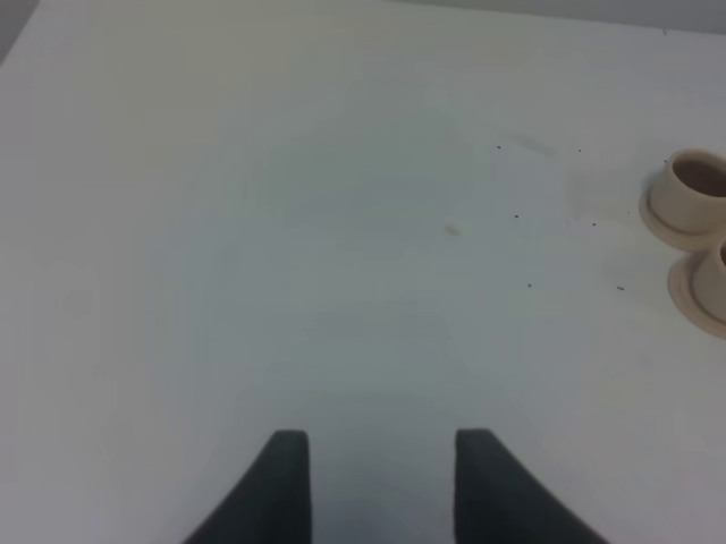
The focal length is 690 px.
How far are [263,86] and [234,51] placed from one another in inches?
1.55

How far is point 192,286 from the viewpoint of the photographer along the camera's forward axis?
0.328 m

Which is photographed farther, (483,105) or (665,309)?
(483,105)

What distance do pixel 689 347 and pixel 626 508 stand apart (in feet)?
0.290

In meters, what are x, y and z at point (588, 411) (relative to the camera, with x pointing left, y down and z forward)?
(-0.098, 0.062, 0.300)

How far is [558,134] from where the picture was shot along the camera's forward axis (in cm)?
40.8

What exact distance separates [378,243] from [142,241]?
0.117 meters

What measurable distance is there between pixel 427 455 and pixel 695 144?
10.27 inches

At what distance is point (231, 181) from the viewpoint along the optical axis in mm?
369

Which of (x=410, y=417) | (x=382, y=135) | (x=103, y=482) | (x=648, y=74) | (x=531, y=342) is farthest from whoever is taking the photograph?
(x=648, y=74)

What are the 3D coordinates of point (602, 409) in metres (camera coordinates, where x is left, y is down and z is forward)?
(-0.104, 0.061, 0.301)

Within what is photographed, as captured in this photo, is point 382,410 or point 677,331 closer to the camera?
point 382,410

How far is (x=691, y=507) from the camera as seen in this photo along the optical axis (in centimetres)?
27.7

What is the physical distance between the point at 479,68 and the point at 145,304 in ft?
0.848

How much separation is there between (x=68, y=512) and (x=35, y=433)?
0.038 m

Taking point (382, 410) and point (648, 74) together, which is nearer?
point (382, 410)

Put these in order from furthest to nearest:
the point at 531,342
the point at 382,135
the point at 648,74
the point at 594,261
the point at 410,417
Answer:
the point at 648,74 → the point at 382,135 → the point at 594,261 → the point at 531,342 → the point at 410,417

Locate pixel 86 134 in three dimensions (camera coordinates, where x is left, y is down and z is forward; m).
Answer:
(0.152, -0.074, 0.385)

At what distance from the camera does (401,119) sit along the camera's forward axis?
16.06 inches

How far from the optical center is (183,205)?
1.172ft

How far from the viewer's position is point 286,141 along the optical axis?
1.281 feet

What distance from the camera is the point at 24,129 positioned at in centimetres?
38.4

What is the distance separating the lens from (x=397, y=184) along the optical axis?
375mm
